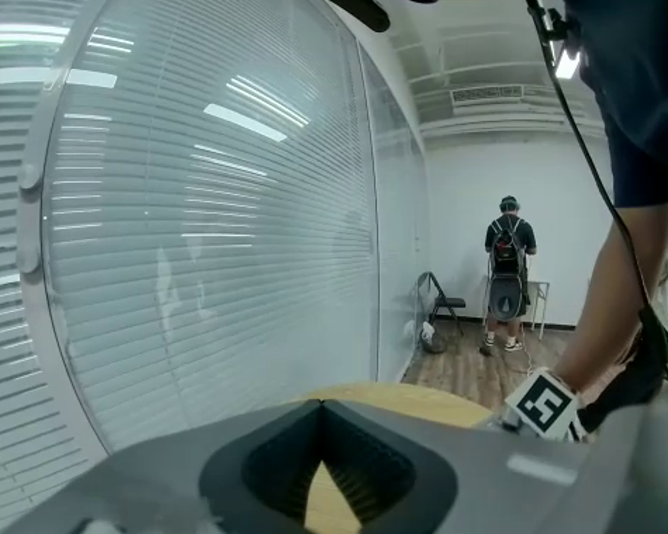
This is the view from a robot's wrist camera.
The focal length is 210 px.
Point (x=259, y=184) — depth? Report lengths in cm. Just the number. 44.4
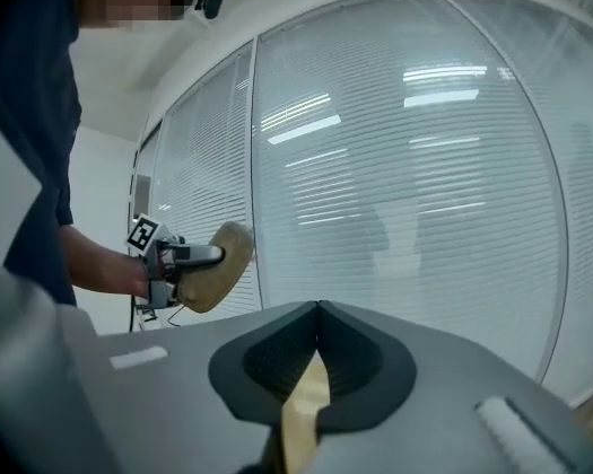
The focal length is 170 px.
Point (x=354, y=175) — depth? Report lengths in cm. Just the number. 46.9
